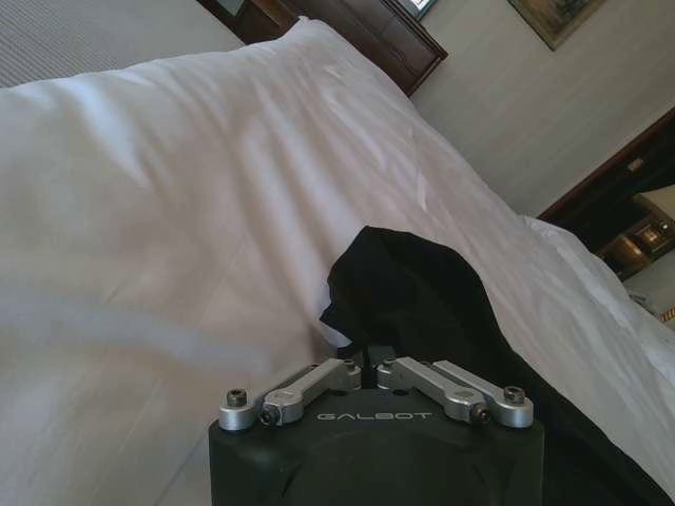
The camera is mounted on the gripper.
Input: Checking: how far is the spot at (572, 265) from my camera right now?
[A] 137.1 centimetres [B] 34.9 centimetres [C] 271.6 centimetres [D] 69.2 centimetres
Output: [A]
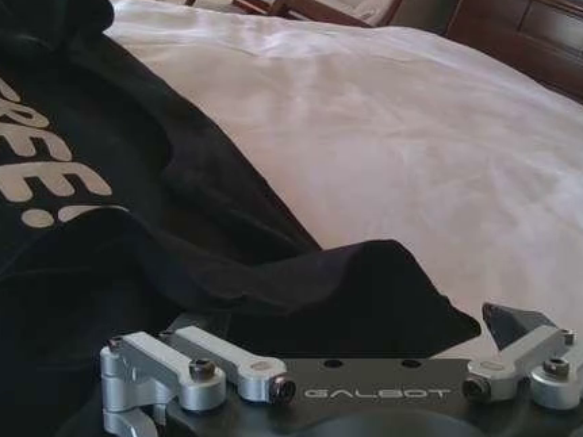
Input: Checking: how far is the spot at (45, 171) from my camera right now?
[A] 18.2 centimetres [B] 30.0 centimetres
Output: [B]
